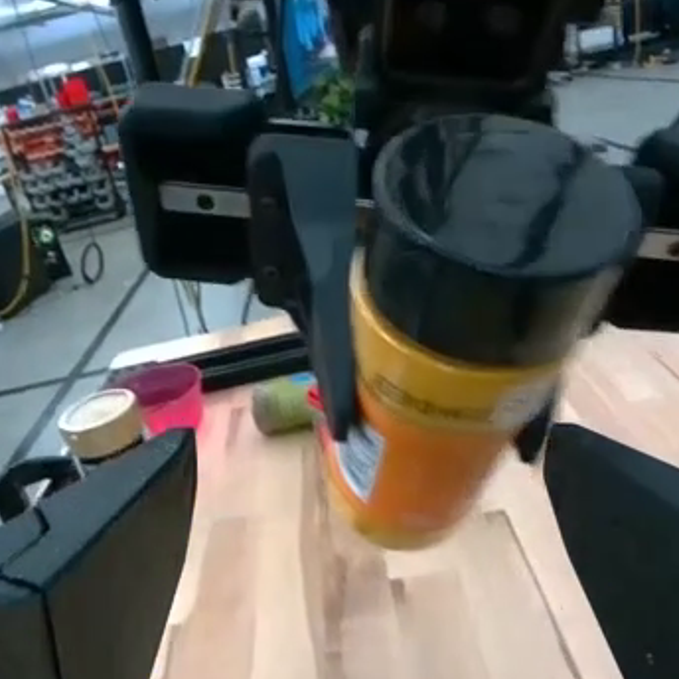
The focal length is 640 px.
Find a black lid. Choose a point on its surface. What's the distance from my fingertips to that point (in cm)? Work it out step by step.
Where the fingertips would meet: at (372, 451), depth ≈ 11.0 cm
Black lid: at (508, 233), depth ≈ 10.0 cm
Ahead = object depth - fingertip depth = 10.0 - 11.0 = -1.0 cm
Right of the fingertips ≈ 2.0 cm
Down from the fingertips ≈ -3.6 cm
Distance = √(ahead² + right² + down²) = √((-1.0)² + 2.0² + (-3.6)²) = 4.2 cm
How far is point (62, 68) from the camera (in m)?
4.708
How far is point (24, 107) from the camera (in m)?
4.704
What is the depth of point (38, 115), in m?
4.738
